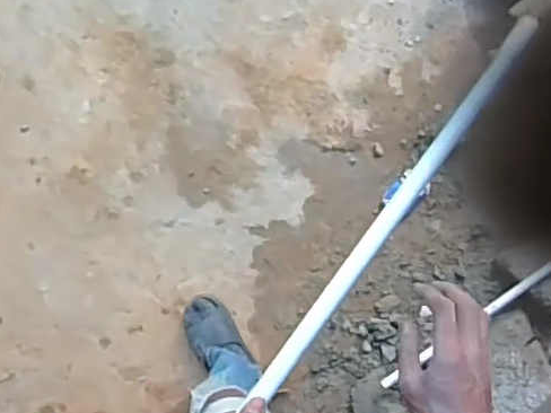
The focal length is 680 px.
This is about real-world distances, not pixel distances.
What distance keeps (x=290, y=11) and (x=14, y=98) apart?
0.626 meters

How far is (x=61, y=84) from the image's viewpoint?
1574mm

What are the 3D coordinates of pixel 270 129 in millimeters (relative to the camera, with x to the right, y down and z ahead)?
(-5, -161, 1543)

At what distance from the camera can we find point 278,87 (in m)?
1.557

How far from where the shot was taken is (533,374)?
4.424 feet

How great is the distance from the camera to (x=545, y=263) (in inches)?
53.33

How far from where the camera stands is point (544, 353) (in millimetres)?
1359

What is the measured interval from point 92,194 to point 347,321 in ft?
2.022

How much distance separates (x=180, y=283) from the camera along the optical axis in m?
1.488

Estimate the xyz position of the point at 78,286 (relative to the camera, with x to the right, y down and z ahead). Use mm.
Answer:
(-419, 179, 1506)

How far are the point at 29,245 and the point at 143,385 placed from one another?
38.5 cm

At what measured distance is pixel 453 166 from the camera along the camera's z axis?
150.9 cm

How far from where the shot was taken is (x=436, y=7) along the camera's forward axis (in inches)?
61.45

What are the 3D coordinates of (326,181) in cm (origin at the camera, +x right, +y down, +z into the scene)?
(11.8, -5.0, 151.7)

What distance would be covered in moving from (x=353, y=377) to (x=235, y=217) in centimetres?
43.9

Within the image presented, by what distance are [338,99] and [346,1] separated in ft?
0.728

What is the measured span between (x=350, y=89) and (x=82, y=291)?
73.1 centimetres

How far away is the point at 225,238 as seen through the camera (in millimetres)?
1513
